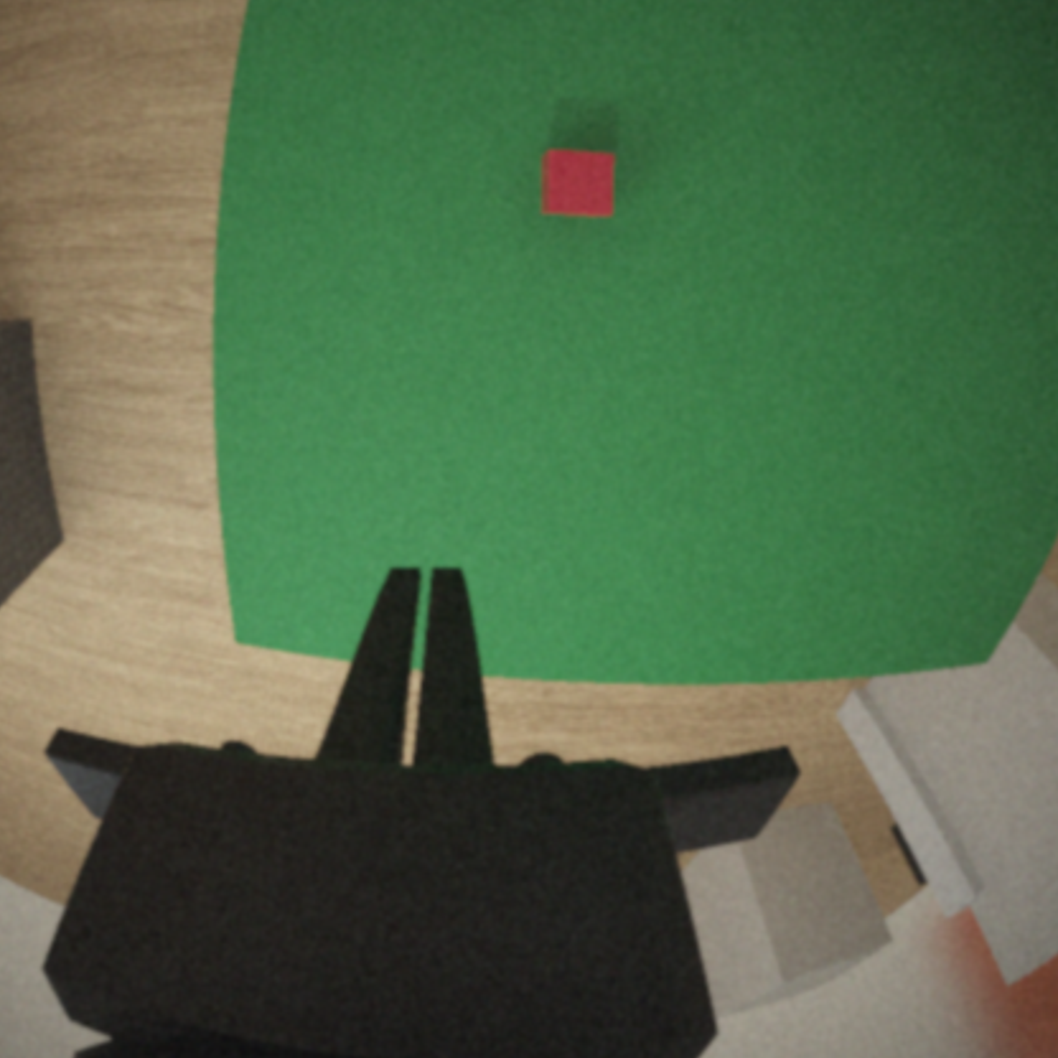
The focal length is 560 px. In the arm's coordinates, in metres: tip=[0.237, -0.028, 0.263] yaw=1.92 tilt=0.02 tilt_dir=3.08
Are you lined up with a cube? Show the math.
Cube: pixel (578, 184)
Spot straight below the gripper: (452, 336)
Gap right in the image ≈ 0.071 m
Gap up in the image ≈ 0.095 m
Image right, in the arm's axes = (cos(yaw), sin(yaw)) = (cos(1.92), sin(1.92)) = (-0.342, 0.940)
Image up, in the arm's axes = (-sin(yaw), cos(yaw)) = (-0.940, -0.342)
Move = gap right × image right + gap up × image up = 0.071 × (-0.342, 0.940) + 0.095 × (-0.940, -0.342) = (-0.114, 0.034) m
Goal = tip + move = (0.237, -0.028) + (-0.114, 0.034) = (0.123, 0.006) m
Length of the move = √((-0.114)² + 0.034²) = 0.119 m
Lined up (within 0.02 m)? 0.119 ≥ 0.02, so no
